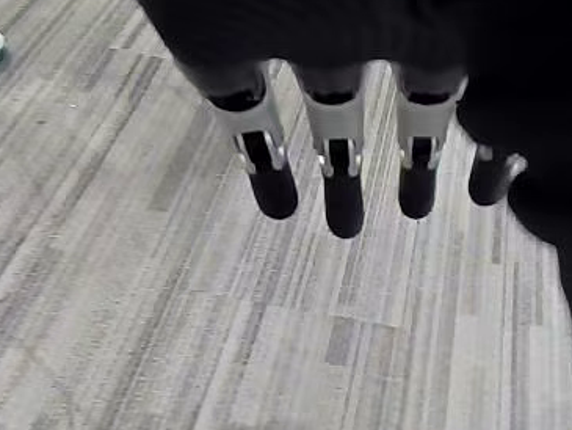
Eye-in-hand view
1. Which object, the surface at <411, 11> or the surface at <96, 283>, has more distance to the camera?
the surface at <96, 283>
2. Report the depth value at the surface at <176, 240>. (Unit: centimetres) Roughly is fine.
73 cm
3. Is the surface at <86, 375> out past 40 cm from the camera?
yes
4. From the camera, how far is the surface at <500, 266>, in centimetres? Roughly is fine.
68 cm
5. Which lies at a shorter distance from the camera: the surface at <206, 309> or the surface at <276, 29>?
the surface at <276, 29>
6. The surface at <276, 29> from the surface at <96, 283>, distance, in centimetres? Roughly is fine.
68 cm
